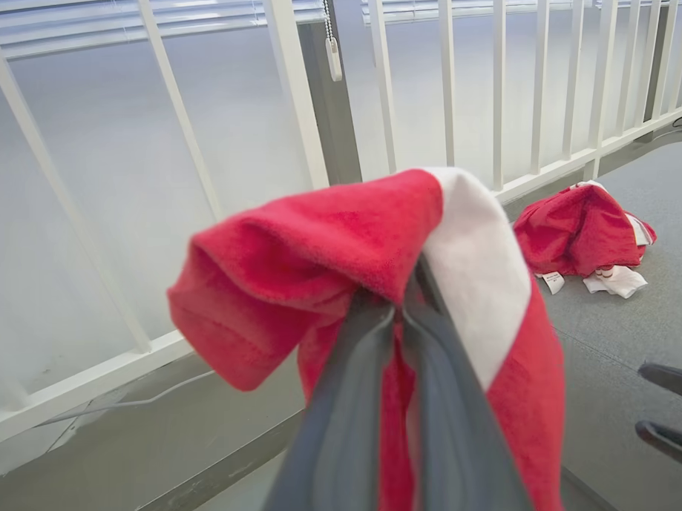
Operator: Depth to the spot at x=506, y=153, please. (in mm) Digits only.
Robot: 1151
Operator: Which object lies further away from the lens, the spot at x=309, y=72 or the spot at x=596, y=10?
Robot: spot at x=596, y=10
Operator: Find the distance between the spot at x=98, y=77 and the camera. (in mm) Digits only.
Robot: 724
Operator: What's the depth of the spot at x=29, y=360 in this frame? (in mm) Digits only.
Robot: 831
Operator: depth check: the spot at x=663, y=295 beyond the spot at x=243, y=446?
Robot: No
